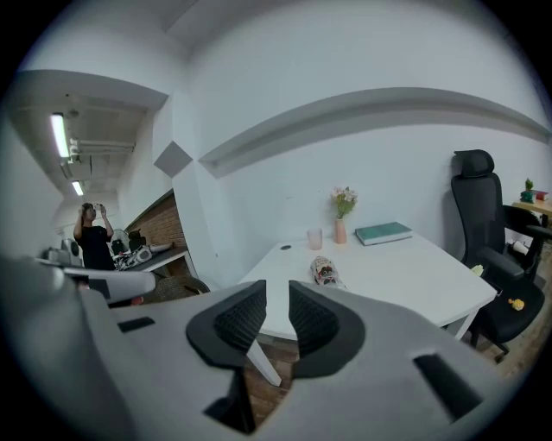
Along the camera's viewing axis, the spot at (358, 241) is 601mm out.
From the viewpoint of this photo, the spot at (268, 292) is 408mm away.
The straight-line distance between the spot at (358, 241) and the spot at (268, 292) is 507mm.
